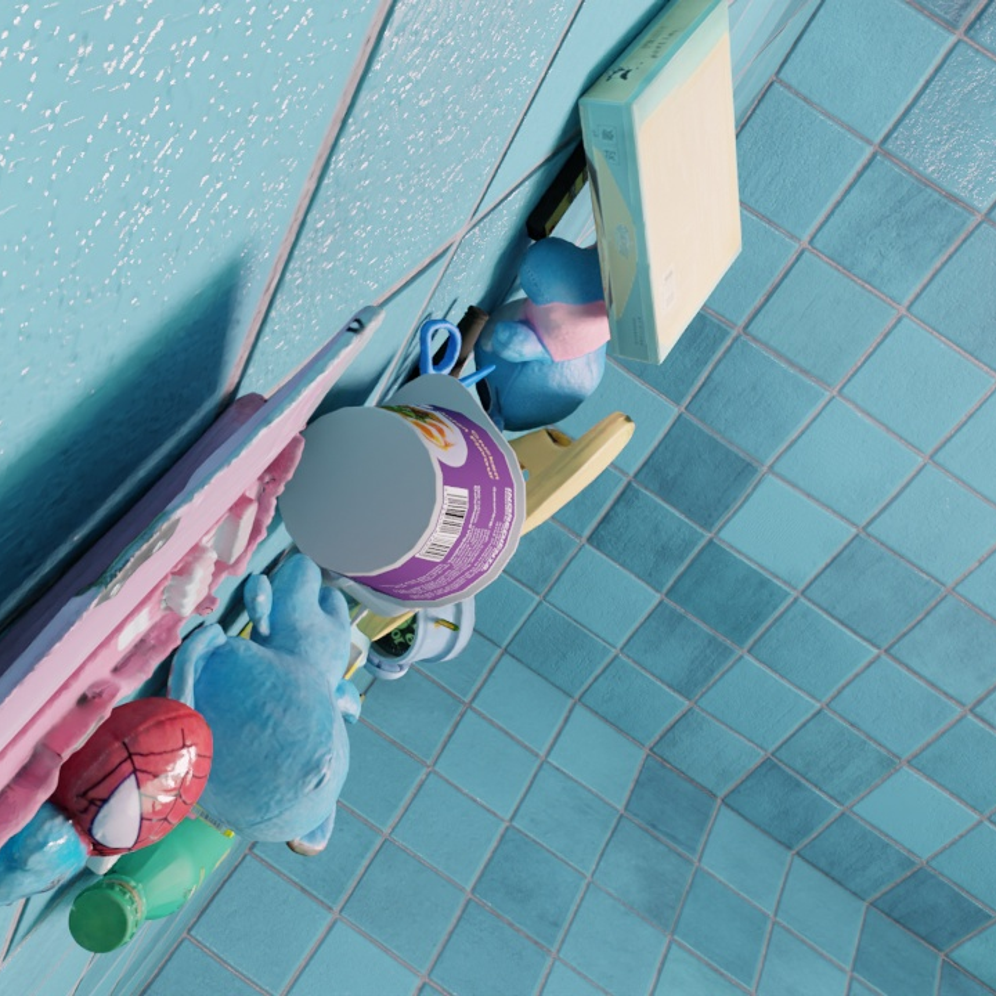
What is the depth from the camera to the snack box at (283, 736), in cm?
83.4
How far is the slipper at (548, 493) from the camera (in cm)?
96.5
